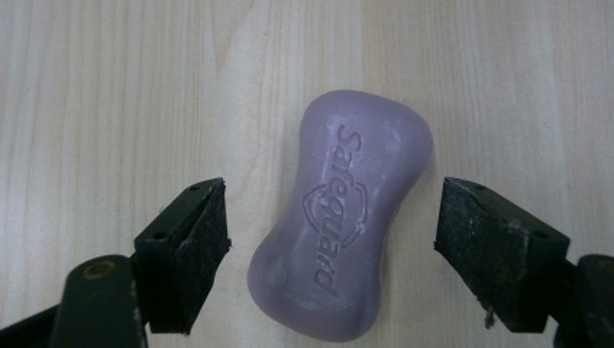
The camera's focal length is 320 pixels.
larger camera distance the point at x=595, y=112 or the point at x=128, y=121: point at x=128, y=121
the point at x=598, y=97 camera distance (cm): 13.2
farther from lens, the point at x=74, y=216 or the point at x=509, y=145: point at x=74, y=216
distance the point at x=594, y=152 to the point at x=509, y=145 (cm): 3.3
the point at x=436, y=13 depth (from camera) (cm): 14.6
the point at x=594, y=152 z distance from camera (cm): 12.9
